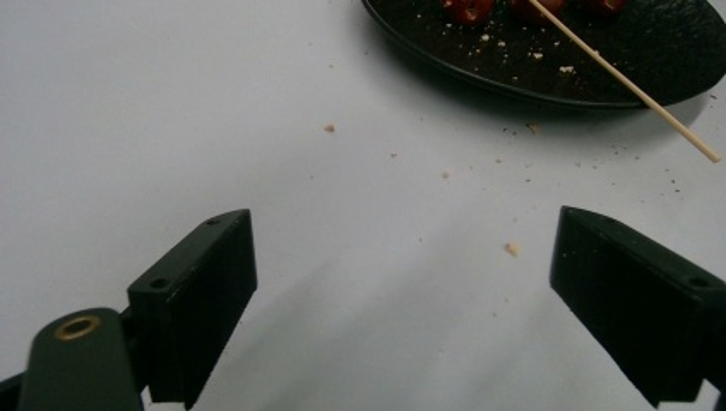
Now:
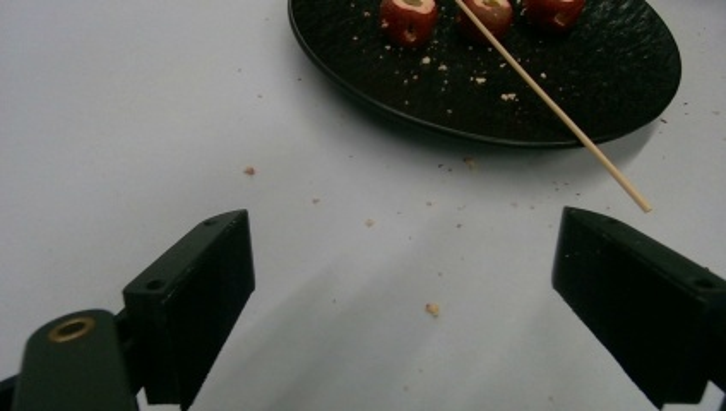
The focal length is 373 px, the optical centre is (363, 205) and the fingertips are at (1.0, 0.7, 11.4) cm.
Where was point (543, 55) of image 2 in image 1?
[593, 36]
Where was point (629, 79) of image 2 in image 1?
[681, 55]
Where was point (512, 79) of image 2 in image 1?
[567, 55]
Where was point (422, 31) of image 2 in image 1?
[482, 9]
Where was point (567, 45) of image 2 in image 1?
[616, 27]
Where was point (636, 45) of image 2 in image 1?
[685, 26]
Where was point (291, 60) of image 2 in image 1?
[359, 35]
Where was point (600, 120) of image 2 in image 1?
[658, 88]
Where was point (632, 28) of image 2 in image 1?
[679, 11]
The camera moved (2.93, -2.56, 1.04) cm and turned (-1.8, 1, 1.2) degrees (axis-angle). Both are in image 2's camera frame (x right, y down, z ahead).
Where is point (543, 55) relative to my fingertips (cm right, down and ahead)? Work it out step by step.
Match in image 1: (593, 36)
Lens distortion: small
Without the rotation = (593, 36) rotated by (1.8, -1, -1.2) degrees = (584, 19)
Disparity in x = 584 - 543 = 41 px
Pixels from centre = 584 - 363 = 221 px
Depth = (focal length × move right - pixels from centre × move ahead) / disparity = (373 × 2.93 - 221 × 1.04) / 41 = (1092.89 - 229.84) / 41 = 863.05 / 41 = 21.0 cm
Right of the camera = (x - centre x) × depth / focal length = (543 - 363) × 21.0 / 373 = 10.1 cm
Down from the camera = (y - centre y) × depth / focal length = (55 - 205) × 21.0 / 373 = -8.4 cm
Offset = (right, down, depth) - fingertips = (10.1, -8.4, 21.0) - (1.0, 0.7, 11.4) = (9.1, -9.1, 9.6) cm
Between the fingers? no
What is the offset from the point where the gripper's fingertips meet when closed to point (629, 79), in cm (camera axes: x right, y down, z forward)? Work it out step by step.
Match in image 1: (681, 55)
Lens distortion: small
Without the rotation = (681, 55) rotated by (1.8, -1, -1.2) degrees = (671, 37)
Disparity in x = 671 - 629 = 42 px
Pixels from centre = 671 - 363 = 308 px
Depth = (focal length × move right - pixels from centre × move ahead) / disparity = (373 × 2.93 - 308 × 1.04) / 42 = (1092.89 - 320.32) / 42 = 772.57 / 42 = 18.4 cm
Right of the camera ≈ 13.3 cm
Down from the camera ≈ -6.3 cm
Offset = (right, down, depth) - fingertips = (13.3, -6.3, 18.4) - (1.0, 0.7, 11.4) = (12.3, -7.0, 7.0) cm
Between the fingers? no
